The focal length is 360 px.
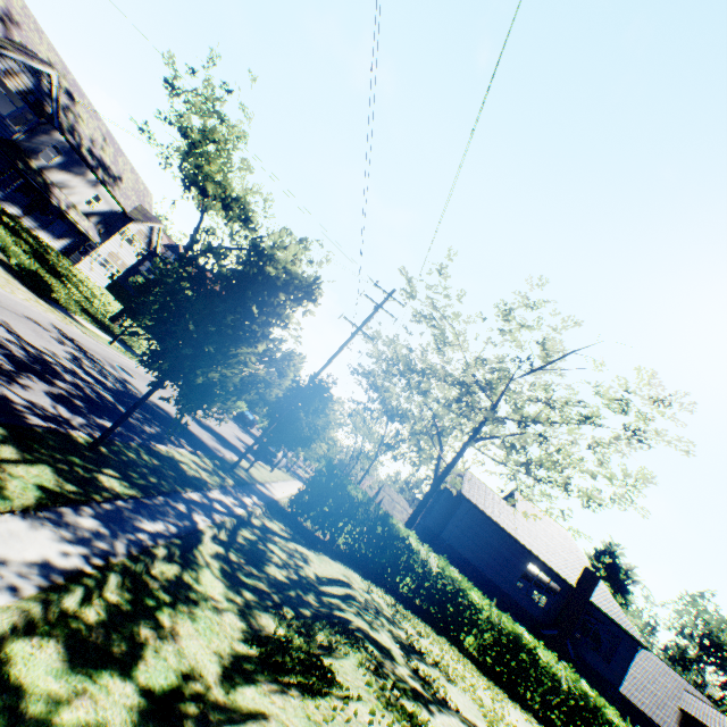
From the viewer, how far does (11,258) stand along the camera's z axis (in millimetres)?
18484

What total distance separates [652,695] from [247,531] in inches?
1340

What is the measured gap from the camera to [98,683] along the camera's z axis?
11.8 feet

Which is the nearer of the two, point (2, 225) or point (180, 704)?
point (180, 704)

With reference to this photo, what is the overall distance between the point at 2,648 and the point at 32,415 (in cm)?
552

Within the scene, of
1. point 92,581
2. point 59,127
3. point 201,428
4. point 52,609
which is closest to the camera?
point 52,609

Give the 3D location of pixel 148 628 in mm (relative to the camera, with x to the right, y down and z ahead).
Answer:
(-2781, 3426, 4695)

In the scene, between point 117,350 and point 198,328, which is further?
point 117,350

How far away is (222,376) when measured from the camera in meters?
8.76

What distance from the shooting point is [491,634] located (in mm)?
16922

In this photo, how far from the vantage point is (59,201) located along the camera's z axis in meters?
29.0

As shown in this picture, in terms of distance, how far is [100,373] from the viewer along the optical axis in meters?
14.0

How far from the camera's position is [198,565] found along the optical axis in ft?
23.2

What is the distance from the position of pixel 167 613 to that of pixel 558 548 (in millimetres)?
32253

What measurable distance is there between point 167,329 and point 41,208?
110ft

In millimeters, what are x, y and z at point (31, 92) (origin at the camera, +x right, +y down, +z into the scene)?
(-21423, -17468, 23438)

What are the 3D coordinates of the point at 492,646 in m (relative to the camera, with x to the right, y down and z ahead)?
(5.89, 12.94, 16.59)

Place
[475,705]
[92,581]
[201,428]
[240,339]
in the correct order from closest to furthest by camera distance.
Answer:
1. [92,581]
2. [240,339]
3. [475,705]
4. [201,428]

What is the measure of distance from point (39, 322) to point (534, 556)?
105 ft

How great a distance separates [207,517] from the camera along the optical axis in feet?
30.3

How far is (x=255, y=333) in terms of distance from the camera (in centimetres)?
823

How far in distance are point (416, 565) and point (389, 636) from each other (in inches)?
363

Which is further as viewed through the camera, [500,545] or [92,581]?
[500,545]
